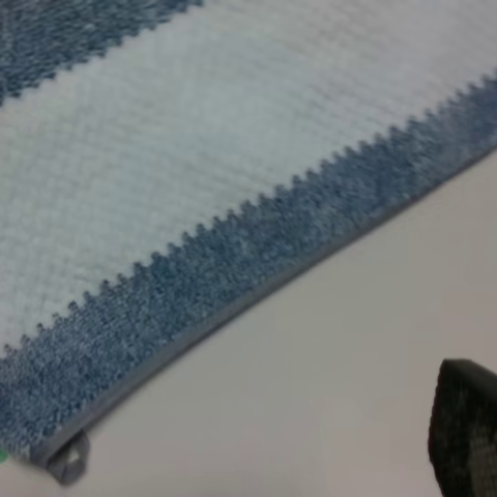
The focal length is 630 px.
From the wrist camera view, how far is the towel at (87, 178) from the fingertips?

17.4 centimetres

